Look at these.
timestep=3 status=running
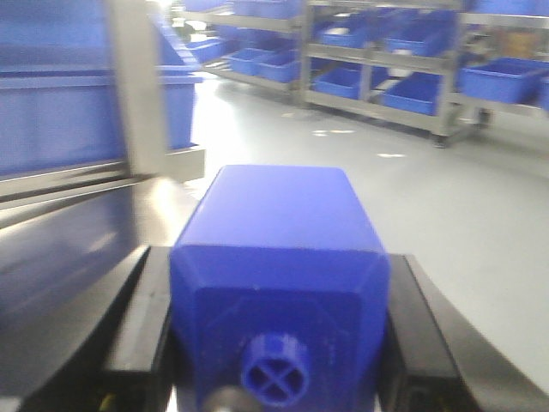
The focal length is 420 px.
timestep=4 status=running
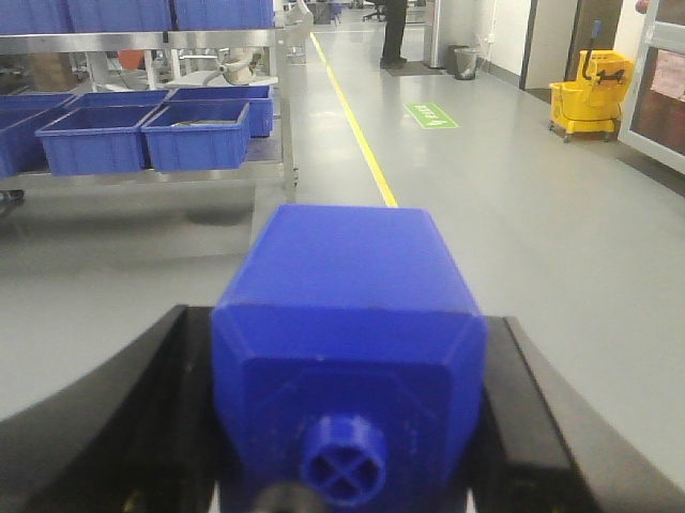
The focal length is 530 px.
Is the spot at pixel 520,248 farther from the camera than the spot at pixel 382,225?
Yes
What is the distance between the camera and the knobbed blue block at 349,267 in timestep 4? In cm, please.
9.3 cm
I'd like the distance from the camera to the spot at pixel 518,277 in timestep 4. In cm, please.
201.7 cm
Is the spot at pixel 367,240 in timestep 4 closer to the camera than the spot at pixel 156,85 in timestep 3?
Yes
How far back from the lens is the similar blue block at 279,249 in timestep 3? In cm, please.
8.1 cm
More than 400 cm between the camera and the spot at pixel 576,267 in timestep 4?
No
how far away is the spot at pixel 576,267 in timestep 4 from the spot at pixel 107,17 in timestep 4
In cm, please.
191.7 cm
